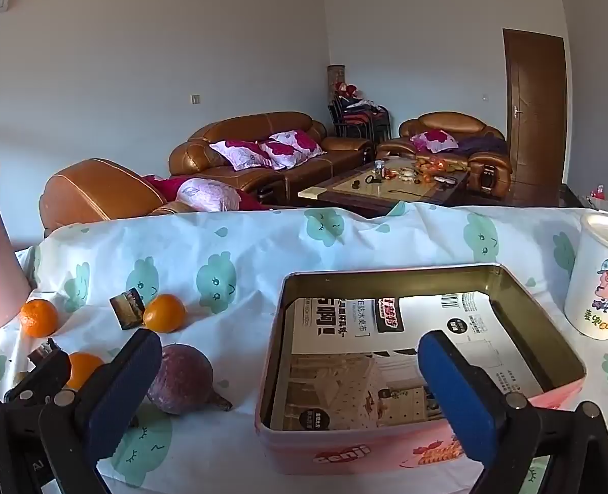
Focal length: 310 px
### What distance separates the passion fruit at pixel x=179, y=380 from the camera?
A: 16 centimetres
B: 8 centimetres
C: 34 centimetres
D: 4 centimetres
A

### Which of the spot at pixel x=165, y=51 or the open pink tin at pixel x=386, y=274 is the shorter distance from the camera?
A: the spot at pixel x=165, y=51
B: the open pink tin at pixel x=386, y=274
B

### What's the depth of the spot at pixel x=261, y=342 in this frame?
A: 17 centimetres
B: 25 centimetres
B

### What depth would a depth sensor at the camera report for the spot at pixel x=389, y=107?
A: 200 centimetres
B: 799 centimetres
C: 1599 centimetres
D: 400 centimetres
D

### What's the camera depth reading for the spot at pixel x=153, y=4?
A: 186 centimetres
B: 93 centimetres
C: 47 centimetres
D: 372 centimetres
A

